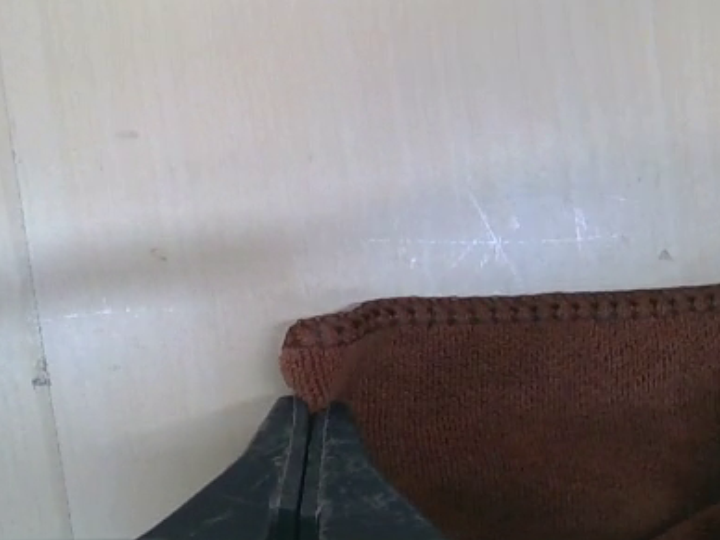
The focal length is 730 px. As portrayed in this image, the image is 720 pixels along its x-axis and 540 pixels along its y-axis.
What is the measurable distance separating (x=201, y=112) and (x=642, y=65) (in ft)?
0.311

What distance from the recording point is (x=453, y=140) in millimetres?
156

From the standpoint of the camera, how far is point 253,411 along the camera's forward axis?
0.148m

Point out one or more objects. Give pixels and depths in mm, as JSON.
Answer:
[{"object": "brown towel", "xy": [579, 401], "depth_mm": 149}]

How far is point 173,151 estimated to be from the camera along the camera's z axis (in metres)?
0.148

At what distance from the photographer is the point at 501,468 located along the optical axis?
148 mm

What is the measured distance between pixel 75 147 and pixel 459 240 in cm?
8.0

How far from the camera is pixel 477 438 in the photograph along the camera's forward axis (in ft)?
0.482

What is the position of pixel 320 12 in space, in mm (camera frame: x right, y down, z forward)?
(-8, -52, 153)

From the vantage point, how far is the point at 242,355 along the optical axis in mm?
148

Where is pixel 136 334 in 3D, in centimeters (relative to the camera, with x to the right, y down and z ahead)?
(-4.5, 1.3, 14.5)

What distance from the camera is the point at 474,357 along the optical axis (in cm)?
14.7

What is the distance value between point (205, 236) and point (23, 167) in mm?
38

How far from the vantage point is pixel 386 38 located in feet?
0.508

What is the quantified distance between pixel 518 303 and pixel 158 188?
0.251 ft
